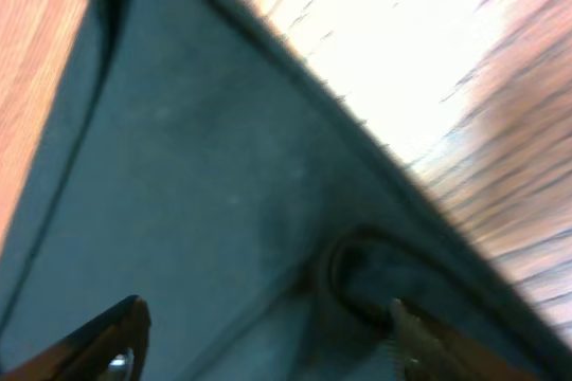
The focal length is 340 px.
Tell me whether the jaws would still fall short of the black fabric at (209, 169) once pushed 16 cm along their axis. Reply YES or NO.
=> NO.
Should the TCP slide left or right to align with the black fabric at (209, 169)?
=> Left.
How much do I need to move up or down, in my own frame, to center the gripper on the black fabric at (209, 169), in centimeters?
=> 1.5 cm up.
